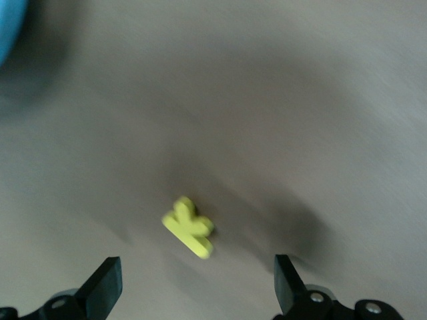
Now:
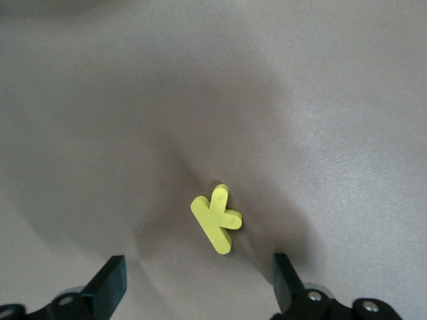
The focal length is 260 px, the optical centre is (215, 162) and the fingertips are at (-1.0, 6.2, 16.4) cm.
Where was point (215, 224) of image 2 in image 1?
[187, 232]
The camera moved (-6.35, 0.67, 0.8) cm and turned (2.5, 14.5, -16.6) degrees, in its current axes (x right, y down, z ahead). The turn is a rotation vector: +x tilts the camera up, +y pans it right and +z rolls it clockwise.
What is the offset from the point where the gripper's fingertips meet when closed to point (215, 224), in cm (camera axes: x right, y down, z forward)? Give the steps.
Match in image 1: (187, 232)
Lens distortion: small
Without the rotation = (187, 232) rotated by (-2.5, -14.5, 16.6) degrees = (94, 228)
Disparity in x = 94 - 215 = -121 px
Pixels from centre = 94 - 215 = -121 px
Depth = (focal length · move right - pixels from centre · move ahead) / disparity = (260 · (-6.35) - (-121) · 0.8) / (-121) = (-1651 - (-96.8)) / (-121) = -1554.2 / (-121) = 12.8 cm
Right of the camera = (x - centre x) · depth / focal length = (215 - 215) · 12.8 / 260 = 0.0 cm
Down from the camera = (y - centre y) · depth / focal length = (224 - 162) · 12.8 / 260 = 3.1 cm
Offset = (right, down, depth) - fingertips = (0.0, 3.1, 12.8) - (-1.0, 6.2, 16.4) = (1.0, -3.1, -3.6) cm
Would the fingertips close on that exact spot? no
